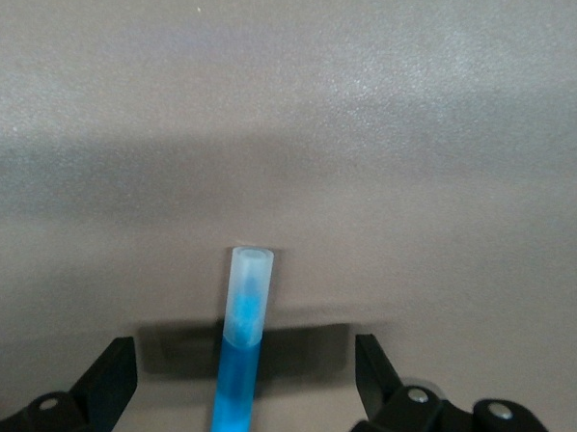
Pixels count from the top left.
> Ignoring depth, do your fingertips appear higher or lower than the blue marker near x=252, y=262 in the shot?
Lower.
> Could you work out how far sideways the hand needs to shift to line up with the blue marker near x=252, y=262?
0.4 cm to the right.
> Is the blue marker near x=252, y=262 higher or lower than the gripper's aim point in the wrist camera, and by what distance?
4.1 cm up.
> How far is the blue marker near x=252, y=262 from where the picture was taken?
About 14.0 cm.
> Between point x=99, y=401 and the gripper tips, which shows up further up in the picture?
The gripper tips.
